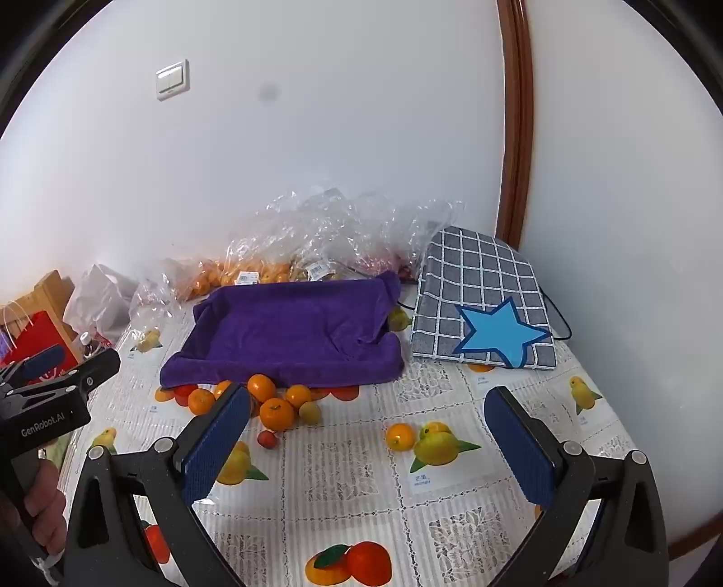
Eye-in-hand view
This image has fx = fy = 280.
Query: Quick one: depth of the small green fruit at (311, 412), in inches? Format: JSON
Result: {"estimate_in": 12.4}
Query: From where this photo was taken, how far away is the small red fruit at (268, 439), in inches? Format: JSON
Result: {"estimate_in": 11.2}
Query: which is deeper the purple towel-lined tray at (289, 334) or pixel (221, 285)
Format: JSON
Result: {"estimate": "pixel (221, 285)"}
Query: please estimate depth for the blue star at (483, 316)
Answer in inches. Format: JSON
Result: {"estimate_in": 17.3}
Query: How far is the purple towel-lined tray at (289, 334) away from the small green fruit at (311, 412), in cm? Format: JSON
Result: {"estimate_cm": 16.7}
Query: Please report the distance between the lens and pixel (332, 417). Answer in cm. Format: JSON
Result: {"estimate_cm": 32.9}
